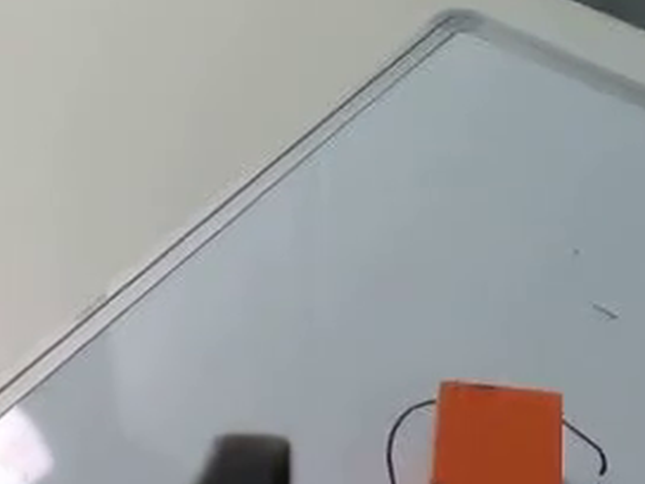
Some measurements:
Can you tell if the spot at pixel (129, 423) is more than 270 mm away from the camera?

Yes

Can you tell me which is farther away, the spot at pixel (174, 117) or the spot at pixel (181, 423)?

The spot at pixel (174, 117)

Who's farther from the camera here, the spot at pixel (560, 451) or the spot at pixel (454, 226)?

The spot at pixel (454, 226)

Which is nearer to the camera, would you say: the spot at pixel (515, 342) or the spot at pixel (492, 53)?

The spot at pixel (515, 342)

